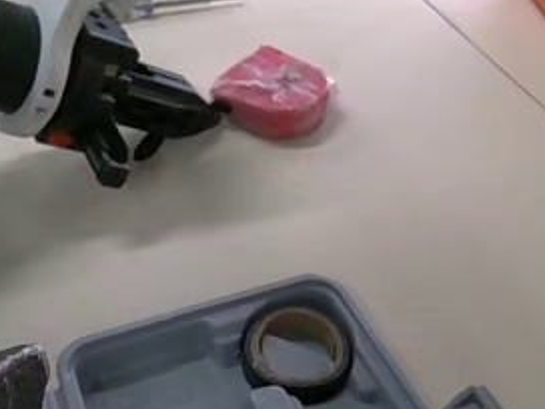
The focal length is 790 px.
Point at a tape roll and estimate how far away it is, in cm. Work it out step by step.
Pixel: (297, 323)
Opposite edges: (245, 333), (351, 369)
Size in pixels = √((351 - 245)² + (369 - 333)²) = 112 px
Actual size ≈ 4.4 cm
Distance from the camera = focal length · actual size / size in pixels = 790 · 4.4 / 112 = 31.0 cm
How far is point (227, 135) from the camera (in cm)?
42.1
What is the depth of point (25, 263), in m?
0.35
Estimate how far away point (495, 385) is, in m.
0.31
